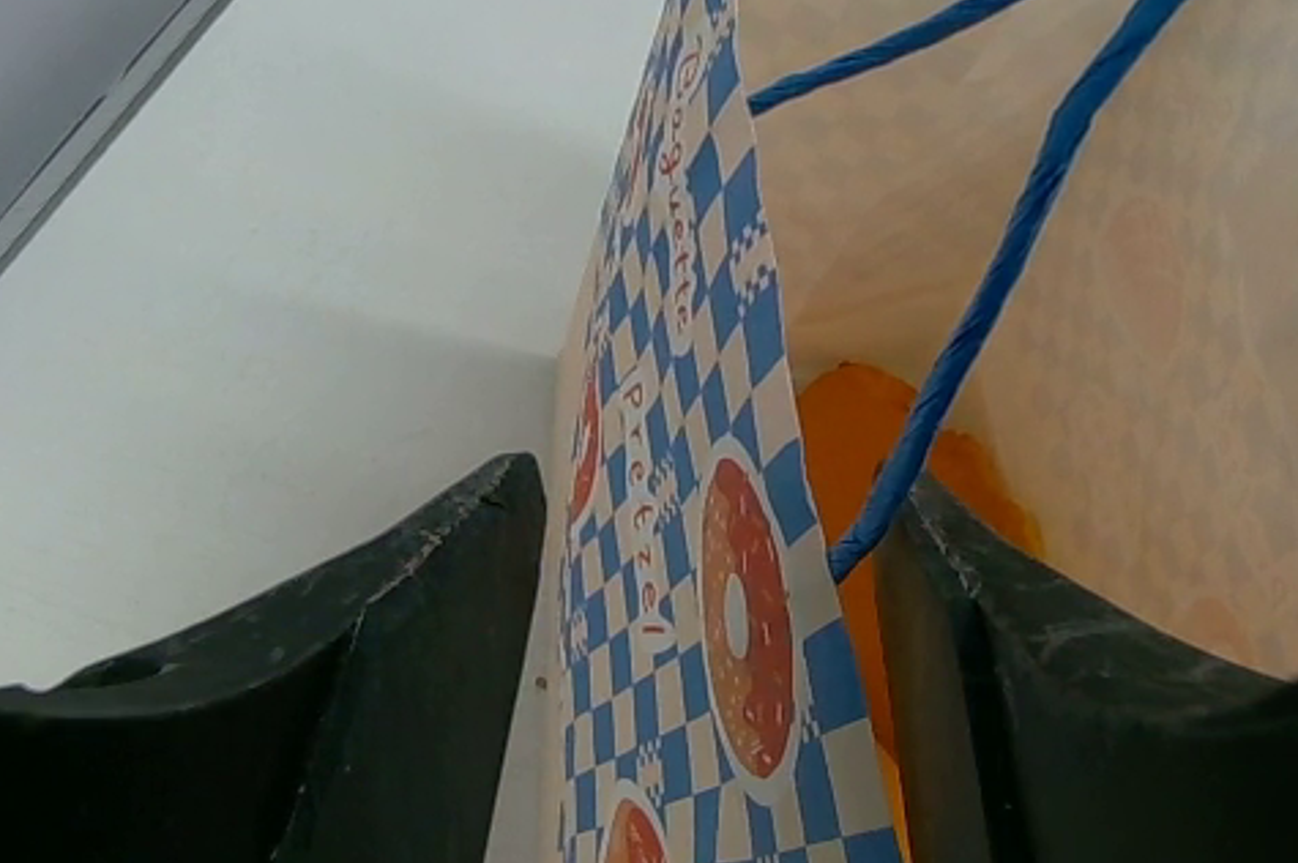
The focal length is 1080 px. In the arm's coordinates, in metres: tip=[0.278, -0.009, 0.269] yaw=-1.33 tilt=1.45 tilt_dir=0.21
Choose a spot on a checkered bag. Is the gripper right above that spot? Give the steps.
Checkered bag: at (1160, 378)
Spot straight below the gripper: (683, 517)
Error right in the picture ≈ 0.140 m
Error up in the picture ≈ 0.082 m
Picture right, in the arm's axes = (cos(yaw), sin(yaw)) = (cos(-1.33), sin(-1.33)) = (0.238, -0.971)
Picture up, in the arm's axes = (-sin(yaw), cos(yaw)) = (0.971, 0.238)
Move = error right × picture right + error up × picture up = 0.140 × (0.238, -0.971) + 0.082 × (0.971, 0.238) = (0.113, -0.116) m
Goal = tip + move = (0.278, -0.009) + (0.113, -0.116) = (0.391, -0.125) m
Distance to move = √(0.113² + (-0.116)²) = 0.162 m
Lined up (within 0.02 m)? 0.162 ≥ 0.02, so no
